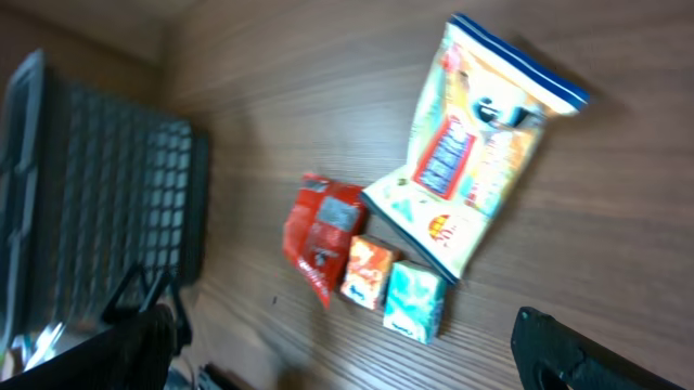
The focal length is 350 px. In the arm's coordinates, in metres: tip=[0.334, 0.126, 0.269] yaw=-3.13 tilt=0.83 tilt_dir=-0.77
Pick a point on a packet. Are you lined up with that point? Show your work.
Packet: pixel (490, 98)
Where the gripper would land if lowered vertically: (537, 263)
Gap right in the picture ≈ -0.021 m
Gap up in the picture ≈ 0.144 m
Picture right, in the arm's axes = (cos(yaw), sin(yaw)) = (cos(-3.13), sin(-3.13)) = (-1.000, -0.012)
Picture up, in the arm's axes = (-sin(yaw), cos(yaw)) = (0.012, -1.000)
Move = gap right * picture right + gap up * picture up = -0.021 * (-1.000, -0.012) + 0.144 * (0.012, -1.000) = (0.023, -0.144) m
Goal = tip + move = (0.334, 0.126) + (0.023, -0.144) = (0.357, -0.018) m
Distance to move = sqrt(0.023^2 + (-0.144)^2) = 0.146 m
Lined up (within 0.02 m)? 0.146 >= 0.02, so no
